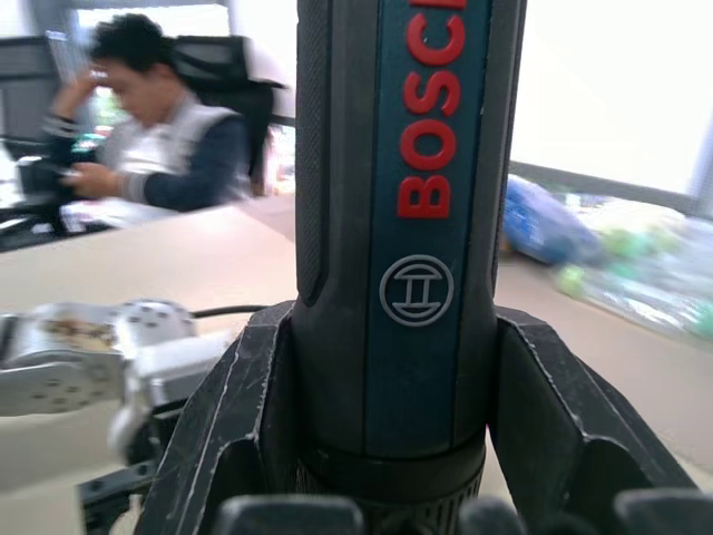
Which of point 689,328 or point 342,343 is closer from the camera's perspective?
point 342,343

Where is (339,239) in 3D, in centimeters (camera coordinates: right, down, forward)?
(-0.3, -0.3, 6.5)

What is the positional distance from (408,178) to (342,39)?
0.021 metres

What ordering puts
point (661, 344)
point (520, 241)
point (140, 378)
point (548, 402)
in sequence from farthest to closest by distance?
point (520, 241)
point (661, 344)
point (140, 378)
point (548, 402)

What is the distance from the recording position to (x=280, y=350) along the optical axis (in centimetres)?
7.0

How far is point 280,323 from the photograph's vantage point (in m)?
0.077

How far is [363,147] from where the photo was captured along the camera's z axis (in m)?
0.062

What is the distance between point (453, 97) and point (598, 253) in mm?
542

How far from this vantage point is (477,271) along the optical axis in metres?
0.068

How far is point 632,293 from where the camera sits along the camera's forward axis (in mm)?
450

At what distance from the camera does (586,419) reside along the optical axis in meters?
0.057

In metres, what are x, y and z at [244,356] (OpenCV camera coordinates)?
(-0.018, 0.015, 0.068)

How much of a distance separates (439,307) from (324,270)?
0.019 metres

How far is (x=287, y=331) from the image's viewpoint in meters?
0.077

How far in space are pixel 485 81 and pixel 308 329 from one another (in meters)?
0.046

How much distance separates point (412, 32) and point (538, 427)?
0.059 metres

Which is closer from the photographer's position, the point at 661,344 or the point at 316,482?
the point at 316,482

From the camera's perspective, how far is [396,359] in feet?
0.227

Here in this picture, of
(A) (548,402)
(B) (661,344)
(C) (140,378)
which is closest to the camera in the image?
(A) (548,402)

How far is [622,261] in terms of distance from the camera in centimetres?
50.5

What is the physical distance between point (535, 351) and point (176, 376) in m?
0.182

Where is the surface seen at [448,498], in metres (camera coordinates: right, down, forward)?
(0.016, 0.043, 0.079)

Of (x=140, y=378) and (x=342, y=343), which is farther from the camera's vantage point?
(x=140, y=378)
